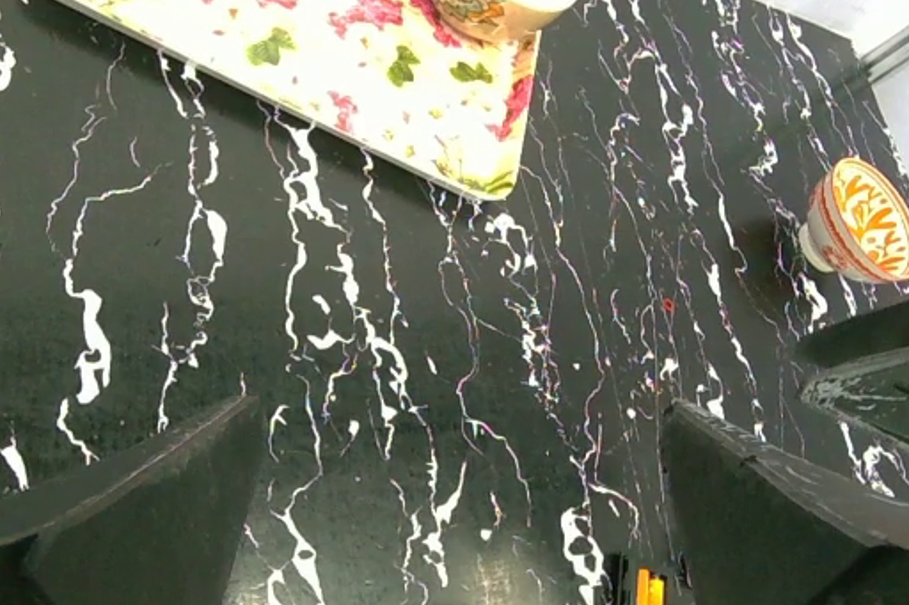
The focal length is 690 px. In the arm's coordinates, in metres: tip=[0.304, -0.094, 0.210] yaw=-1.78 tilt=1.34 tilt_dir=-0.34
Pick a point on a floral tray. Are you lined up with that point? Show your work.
Floral tray: pixel (306, 20)
Going straight down, the gripper lands at: (248, 539)
Error right in the image ≈ -0.011 m, ignoring height (the point only appears right of the landing spot because of the viewpoint)
Error up in the image ≈ 0.306 m
Image right, in the arm's axes = (cos(yaw), sin(yaw)) = (cos(-1.78), sin(-1.78)) = (-0.208, -0.978)
Image up, in the arm's axes = (-sin(yaw), cos(yaw)) = (0.978, -0.208)
Move = error right × image right + error up × image up = -0.011 × (-0.208, -0.978) + 0.306 × (0.978, -0.208) = (0.302, -0.053) m
New position = tip + move = (0.304, -0.094) + (0.302, -0.053) = (0.606, -0.147) m
Length of the move = √(0.302² + (-0.053)²) = 0.307 m
Lined up (within 0.02 m)? 0.307 ≥ 0.02, so no
